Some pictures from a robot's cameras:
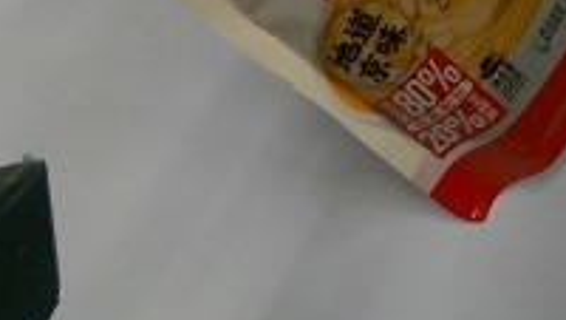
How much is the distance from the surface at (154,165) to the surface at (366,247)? 0.077 metres
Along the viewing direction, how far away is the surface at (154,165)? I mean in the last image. 0.212 metres
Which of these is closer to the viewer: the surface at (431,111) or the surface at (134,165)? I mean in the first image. the surface at (431,111)
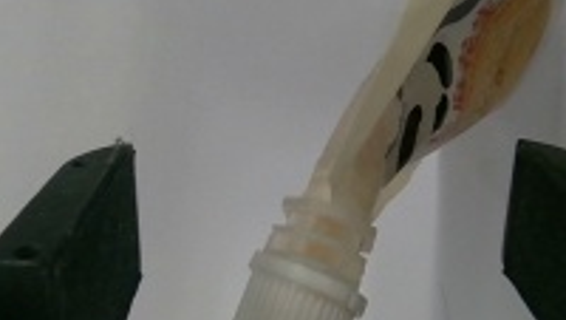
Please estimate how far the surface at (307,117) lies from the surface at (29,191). 0.136 metres
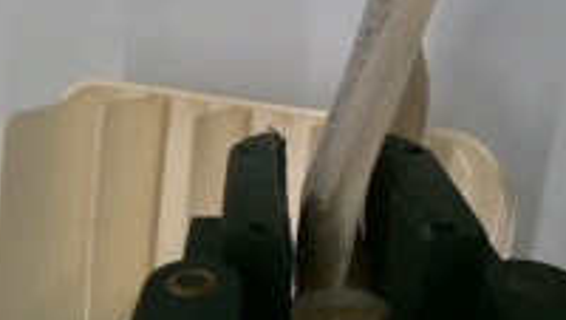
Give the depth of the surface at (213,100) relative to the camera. 0.302 metres
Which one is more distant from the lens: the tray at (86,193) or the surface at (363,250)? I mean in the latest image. the tray at (86,193)
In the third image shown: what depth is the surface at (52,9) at 0.380 metres
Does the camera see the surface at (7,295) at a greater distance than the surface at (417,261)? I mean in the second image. no
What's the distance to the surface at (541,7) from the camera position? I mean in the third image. 0.302 metres
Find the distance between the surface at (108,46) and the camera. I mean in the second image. 0.281 metres
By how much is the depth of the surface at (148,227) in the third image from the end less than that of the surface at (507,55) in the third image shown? 0.109 metres
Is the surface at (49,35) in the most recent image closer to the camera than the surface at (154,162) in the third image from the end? no
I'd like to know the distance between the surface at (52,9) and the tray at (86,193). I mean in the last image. 0.123 metres
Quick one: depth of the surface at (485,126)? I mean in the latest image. 0.319 metres
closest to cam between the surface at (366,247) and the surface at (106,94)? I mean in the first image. the surface at (366,247)
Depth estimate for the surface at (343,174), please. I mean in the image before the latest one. 0.100 metres
